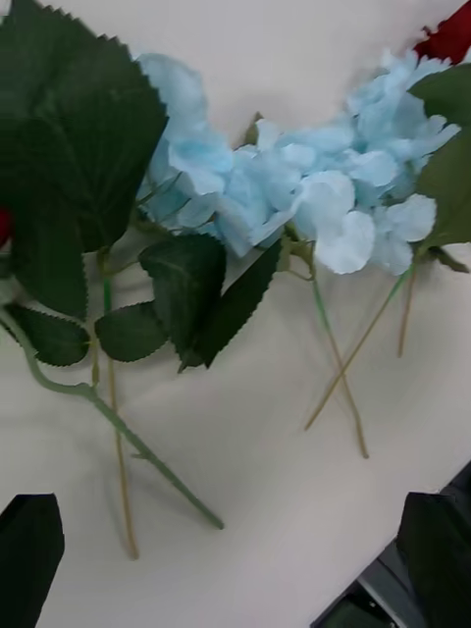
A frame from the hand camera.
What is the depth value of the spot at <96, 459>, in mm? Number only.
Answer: 251
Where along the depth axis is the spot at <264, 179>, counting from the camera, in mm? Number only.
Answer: 234
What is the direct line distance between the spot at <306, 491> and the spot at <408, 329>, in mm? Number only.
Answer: 203
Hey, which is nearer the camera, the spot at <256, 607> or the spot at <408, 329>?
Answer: spot at <256, 607>
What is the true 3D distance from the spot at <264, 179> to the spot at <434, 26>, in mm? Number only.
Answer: 362
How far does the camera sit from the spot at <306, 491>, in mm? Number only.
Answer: 350
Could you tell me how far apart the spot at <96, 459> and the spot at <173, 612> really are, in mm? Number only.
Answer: 140
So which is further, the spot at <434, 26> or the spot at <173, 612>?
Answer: spot at <434, 26>
